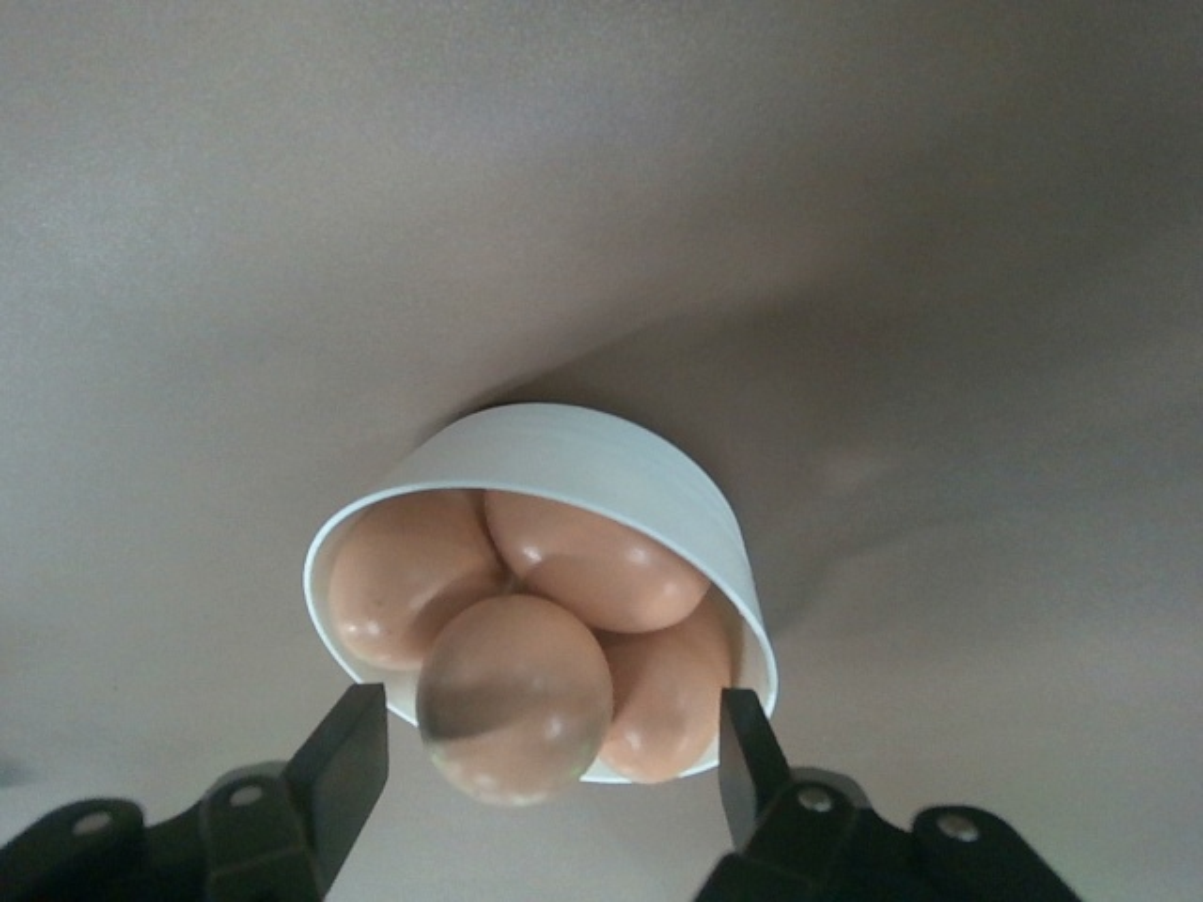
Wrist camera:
Side to side, the width of the topmost egg is about 1.6 inches.
